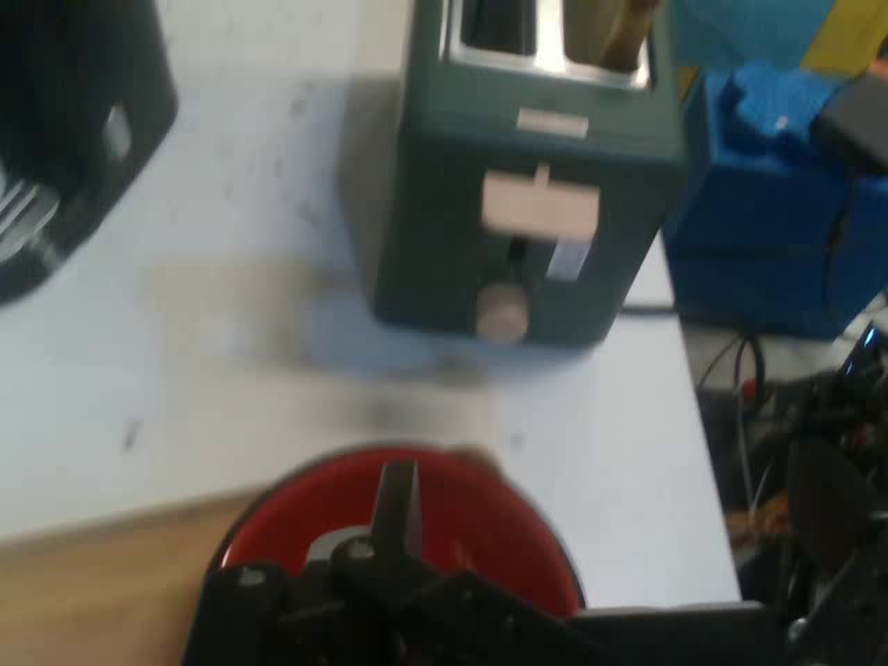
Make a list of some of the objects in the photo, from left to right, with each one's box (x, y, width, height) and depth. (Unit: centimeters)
1. wooden cutting board: [0, 497, 251, 169]; 38.0 cm
2. black appliance: [0, 0, 176, 302]; 43.7 cm
3. red bowl: [211, 447, 372, 170]; 37.4 cm
4. green toaster: [343, 0, 342, 345]; 35.5 cm
5. wooden utensil: [599, 0, 61, 74]; 38.0 cm
6. blue plastic box: [665, 65, 223, 274]; 103.0 cm

